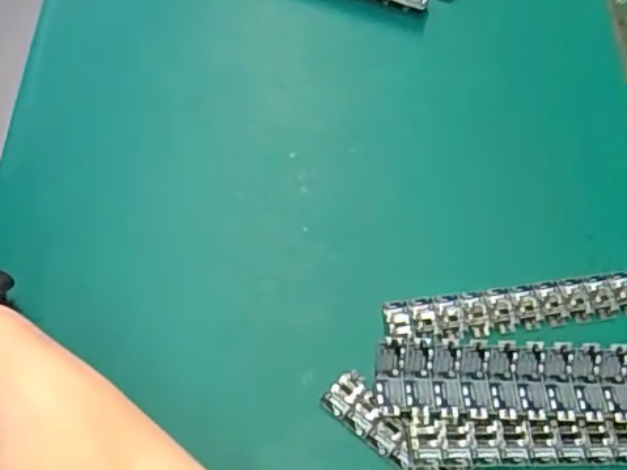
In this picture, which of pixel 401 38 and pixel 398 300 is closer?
pixel 398 300

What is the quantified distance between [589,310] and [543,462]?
7.1 cm

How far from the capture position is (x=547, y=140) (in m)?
0.362

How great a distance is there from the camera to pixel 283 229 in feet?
1.066

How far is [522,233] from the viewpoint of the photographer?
330 mm

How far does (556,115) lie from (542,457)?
0.172 m

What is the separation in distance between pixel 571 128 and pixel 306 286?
0.519 feet

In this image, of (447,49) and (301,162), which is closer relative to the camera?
(301,162)

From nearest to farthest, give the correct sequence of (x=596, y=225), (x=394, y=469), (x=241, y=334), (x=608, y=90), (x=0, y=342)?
(x=0, y=342) → (x=394, y=469) → (x=241, y=334) → (x=596, y=225) → (x=608, y=90)

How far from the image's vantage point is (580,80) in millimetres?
378

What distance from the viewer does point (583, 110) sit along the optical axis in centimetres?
37.1

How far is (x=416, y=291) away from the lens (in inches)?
12.28

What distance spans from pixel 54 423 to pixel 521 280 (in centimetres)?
20.0

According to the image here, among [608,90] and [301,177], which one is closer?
[301,177]

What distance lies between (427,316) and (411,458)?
0.060 metres

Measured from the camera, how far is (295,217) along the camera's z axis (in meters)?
0.328

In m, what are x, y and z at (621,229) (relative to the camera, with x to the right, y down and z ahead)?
(0.138, -0.002, 0.335)

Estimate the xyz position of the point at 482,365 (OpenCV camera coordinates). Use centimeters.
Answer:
(6.6, 5.1, 28.9)

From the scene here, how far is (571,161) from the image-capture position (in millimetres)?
355

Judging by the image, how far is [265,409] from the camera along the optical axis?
0.930ft

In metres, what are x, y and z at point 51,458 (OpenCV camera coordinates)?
(-0.072, 0.062, 0.200)

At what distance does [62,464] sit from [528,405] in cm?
17.4

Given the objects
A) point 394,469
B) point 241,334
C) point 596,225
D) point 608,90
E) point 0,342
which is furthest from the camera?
point 608,90
